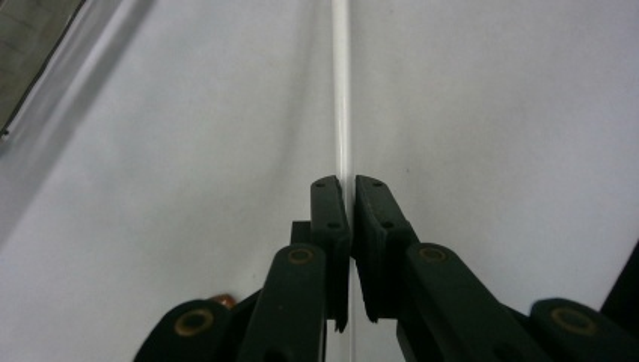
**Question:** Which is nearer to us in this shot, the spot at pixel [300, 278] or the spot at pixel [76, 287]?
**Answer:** The spot at pixel [300, 278]

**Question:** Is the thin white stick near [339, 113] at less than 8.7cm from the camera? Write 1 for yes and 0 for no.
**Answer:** 0

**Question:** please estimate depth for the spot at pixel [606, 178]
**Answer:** Around 15.3cm

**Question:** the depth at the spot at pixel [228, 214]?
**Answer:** Around 14.1cm

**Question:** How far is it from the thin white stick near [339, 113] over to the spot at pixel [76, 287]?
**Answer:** Around 13.4cm

